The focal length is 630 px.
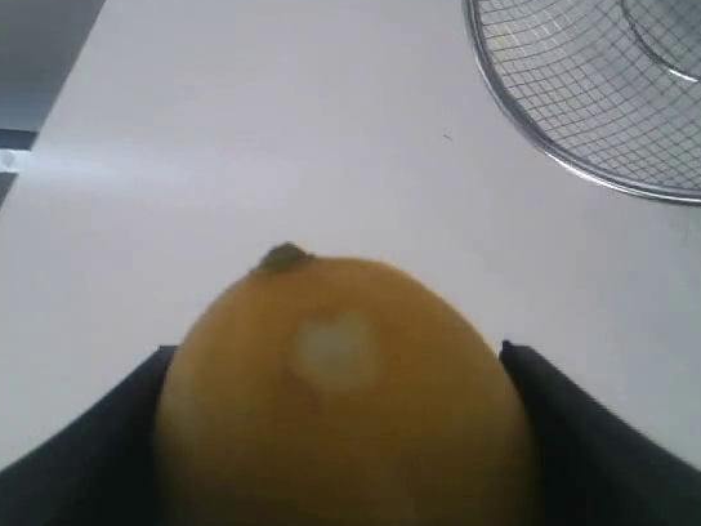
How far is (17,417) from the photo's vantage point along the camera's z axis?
64.8cm

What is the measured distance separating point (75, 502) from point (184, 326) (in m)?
0.434

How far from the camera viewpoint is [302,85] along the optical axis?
1.363 ft

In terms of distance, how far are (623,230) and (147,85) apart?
389 mm

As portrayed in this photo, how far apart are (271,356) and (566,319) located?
0.255 m

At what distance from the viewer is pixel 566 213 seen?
0.315 meters

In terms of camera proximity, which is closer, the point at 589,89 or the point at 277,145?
the point at 589,89

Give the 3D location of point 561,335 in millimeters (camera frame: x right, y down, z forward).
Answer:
(104, 36, 320)

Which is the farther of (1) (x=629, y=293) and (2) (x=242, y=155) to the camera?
(2) (x=242, y=155)

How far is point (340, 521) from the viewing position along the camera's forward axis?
8.4 cm

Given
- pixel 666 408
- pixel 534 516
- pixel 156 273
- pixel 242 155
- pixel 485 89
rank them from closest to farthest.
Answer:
pixel 534 516 → pixel 666 408 → pixel 485 89 → pixel 242 155 → pixel 156 273

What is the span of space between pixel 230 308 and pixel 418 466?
0.123 ft

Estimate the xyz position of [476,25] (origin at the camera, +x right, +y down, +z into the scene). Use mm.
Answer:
(54, -101, 267)

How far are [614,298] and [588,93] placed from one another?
99 mm

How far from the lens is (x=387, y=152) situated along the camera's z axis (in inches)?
14.83

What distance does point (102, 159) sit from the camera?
0.558m

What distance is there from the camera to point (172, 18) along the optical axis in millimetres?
495

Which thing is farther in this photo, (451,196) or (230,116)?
(230,116)

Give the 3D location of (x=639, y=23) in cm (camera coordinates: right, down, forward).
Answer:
(13.0, -10.8, 28.4)

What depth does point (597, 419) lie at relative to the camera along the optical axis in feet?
0.299

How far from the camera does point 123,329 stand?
541 mm

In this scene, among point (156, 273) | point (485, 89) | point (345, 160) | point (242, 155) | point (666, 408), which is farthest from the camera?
point (156, 273)

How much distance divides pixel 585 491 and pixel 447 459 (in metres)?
0.017
